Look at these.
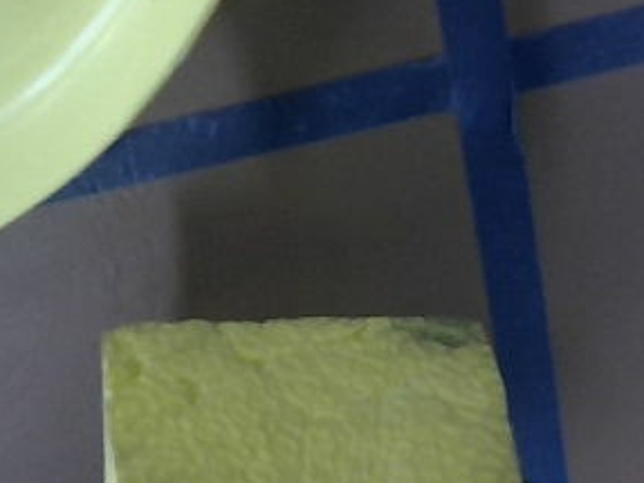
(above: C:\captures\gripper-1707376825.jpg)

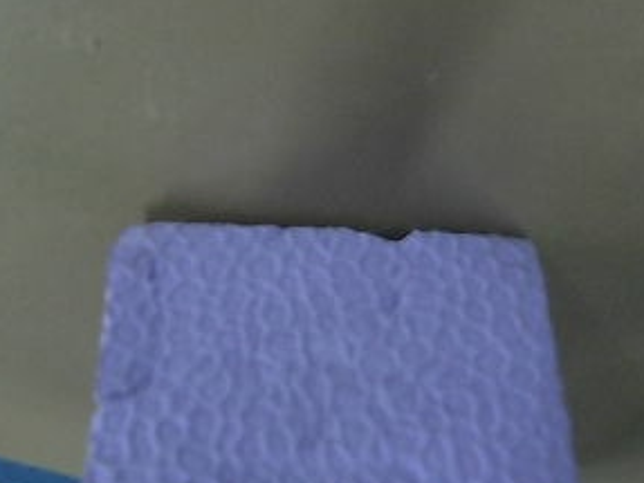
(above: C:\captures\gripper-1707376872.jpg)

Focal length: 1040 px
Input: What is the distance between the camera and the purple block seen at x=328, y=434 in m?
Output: About 0.129 metres
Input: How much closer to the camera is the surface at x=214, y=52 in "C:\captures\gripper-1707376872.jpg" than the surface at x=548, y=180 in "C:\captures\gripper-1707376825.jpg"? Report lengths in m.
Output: 0.035 metres
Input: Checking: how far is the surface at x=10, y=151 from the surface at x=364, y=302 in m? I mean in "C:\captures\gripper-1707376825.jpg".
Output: About 0.073 metres
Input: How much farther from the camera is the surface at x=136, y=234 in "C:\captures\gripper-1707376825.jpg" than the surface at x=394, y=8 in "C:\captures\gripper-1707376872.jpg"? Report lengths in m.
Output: 0.039 metres
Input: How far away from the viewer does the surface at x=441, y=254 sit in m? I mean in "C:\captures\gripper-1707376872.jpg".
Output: About 0.151 metres
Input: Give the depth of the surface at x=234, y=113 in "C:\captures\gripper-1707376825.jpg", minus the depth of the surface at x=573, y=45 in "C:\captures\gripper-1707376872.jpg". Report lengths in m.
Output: 0.026 metres
